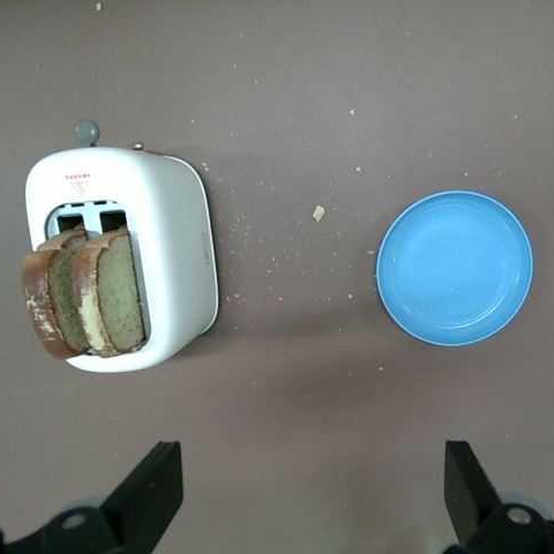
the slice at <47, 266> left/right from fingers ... left by 232 millimetres
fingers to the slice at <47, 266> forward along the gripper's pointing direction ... 204 millimetres
